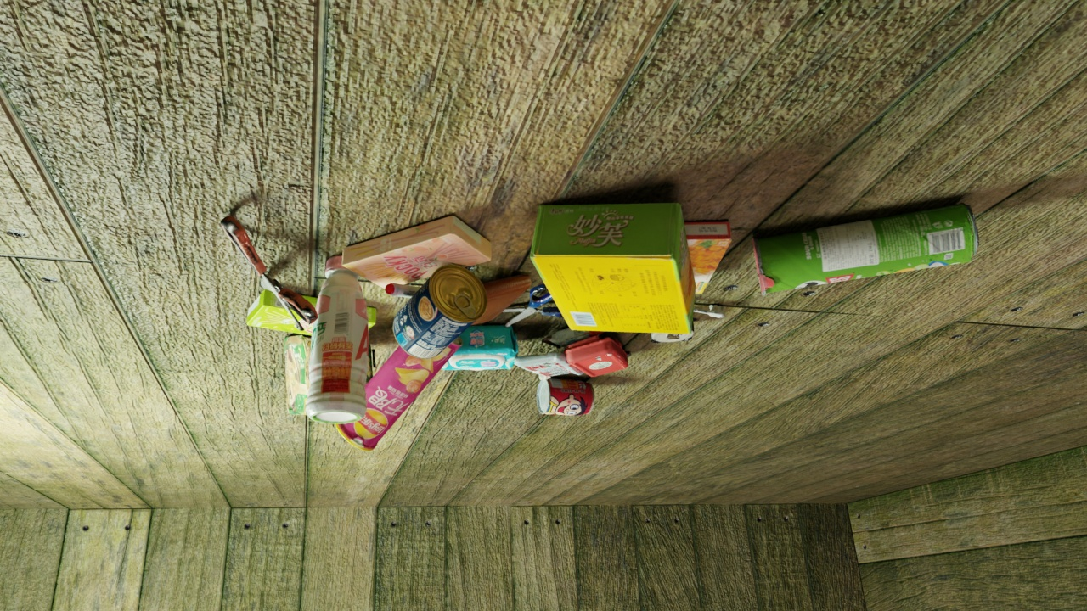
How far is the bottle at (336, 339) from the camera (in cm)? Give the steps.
Opposite edges: (340, 255), (323, 422)
Actual size ≈ 19.8 cm
Size in the image = √((340 − 323)² + (422 − 255)²) = 168 px
Focal length ≈ 780 px
Distance = focal length × actual size / size in the image = 780 × 19.8 / 168 = 91.9 cm
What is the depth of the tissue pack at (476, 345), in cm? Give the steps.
Opposite edges: (444, 366), (513, 366)
Actual size ≈ 10.7 cm
Size in the image = 513 − 444 = 69 px
Distance = focal length × actual size / size in the image = 780 × 10.7 / 69 = 121.0 cm
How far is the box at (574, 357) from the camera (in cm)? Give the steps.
Opposite edges: (522, 369), (620, 343)
Actual size ≈ 16.1 cm
Size in the image = √((620 − 522)² + (369 − 343)²) = 101 px
Distance = focal length × actual size / size in the image = 780 × 16.1 / 101 = 124.3 cm
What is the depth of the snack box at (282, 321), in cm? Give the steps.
Opposite edges: (248, 308), (374, 325)
Actual size ≈ 17.6 cm
Size in the image = √((374 − 248)² + (325 − 308)²) = 127 px
Distance = focal length × actual size / size in the image = 780 × 17.6 / 127 = 108.1 cm
